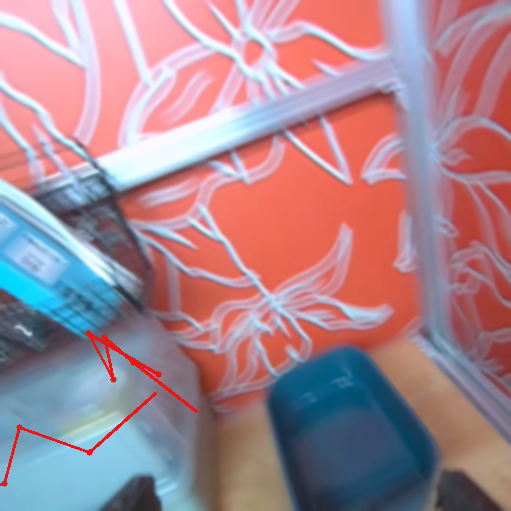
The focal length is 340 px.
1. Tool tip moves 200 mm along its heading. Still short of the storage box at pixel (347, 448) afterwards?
Yes
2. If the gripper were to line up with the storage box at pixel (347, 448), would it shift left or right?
Right
